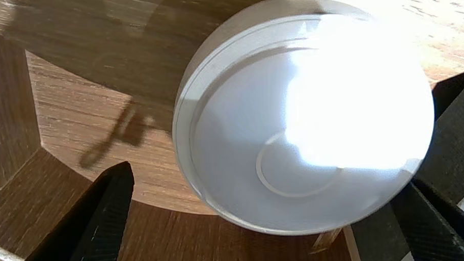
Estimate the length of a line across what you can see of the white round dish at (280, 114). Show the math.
Actual span ≈ 7.4 cm
Opposite edges: (173, 114), (433, 114)
Apparent span = 433 − 173 = 260 px
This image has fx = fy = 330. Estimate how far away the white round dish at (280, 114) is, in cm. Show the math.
Depth = focal length × actual span ÷ apparent span = 330 × 7.4 ÷ 260 = 9.4 cm
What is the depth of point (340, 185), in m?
0.104
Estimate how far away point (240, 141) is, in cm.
9.8
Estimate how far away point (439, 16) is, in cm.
12.0
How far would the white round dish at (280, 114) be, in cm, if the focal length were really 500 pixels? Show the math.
Depth = focal length × actual span ÷ apparent span = 500 × 7.4 ÷ 260 = 14.2 cm
